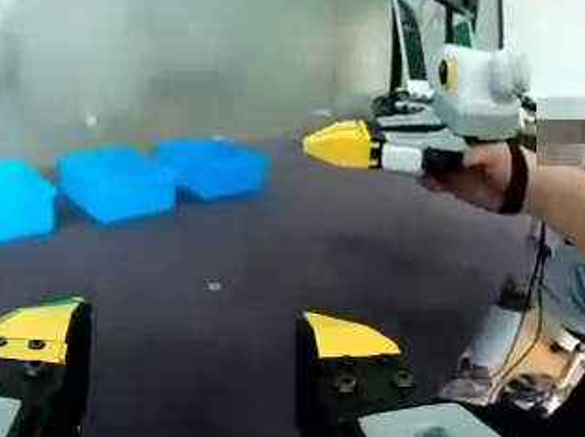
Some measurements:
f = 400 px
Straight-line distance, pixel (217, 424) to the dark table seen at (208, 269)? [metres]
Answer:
0.201
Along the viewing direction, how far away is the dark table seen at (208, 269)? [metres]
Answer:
0.394
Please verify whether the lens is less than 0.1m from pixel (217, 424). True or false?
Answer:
False
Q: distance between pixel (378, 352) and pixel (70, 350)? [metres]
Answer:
0.077
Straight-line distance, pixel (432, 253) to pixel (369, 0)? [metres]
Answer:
1.089
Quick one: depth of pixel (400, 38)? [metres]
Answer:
0.882
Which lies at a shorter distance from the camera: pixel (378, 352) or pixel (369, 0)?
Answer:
pixel (378, 352)
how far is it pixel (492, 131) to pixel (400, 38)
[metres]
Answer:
0.692
